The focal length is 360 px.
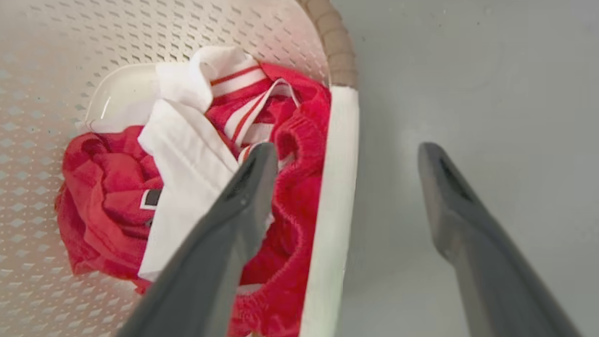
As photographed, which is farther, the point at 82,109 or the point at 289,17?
the point at 82,109

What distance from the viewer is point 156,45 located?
0.972 feet

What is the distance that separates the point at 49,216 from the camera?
0.349 meters

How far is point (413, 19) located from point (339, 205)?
0.671 feet

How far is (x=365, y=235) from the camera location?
0.928 feet

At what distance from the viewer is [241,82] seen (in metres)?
0.278

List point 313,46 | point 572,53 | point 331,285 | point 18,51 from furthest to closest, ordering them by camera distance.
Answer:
1. point 18,51
2. point 572,53
3. point 313,46
4. point 331,285

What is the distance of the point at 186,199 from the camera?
0.826ft

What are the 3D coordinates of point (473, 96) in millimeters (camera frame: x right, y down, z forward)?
(134, -55, 261)

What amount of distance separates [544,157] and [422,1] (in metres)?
0.155

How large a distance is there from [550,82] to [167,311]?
0.288 m

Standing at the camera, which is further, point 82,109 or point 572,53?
point 82,109

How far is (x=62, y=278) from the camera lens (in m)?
0.328

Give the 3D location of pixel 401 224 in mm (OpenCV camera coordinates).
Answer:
(79, 43, 277)

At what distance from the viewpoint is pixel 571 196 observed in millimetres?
240

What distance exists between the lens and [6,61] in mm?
296

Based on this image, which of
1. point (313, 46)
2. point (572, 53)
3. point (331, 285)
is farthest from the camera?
point (572, 53)

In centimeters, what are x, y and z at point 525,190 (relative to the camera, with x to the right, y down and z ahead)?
(16.6, 1.7, 25.0)

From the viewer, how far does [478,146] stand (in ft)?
0.853

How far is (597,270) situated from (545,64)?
153mm

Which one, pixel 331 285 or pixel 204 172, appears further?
pixel 204 172

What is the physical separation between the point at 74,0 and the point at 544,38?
13.57 inches

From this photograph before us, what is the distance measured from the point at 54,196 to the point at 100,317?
13.0cm
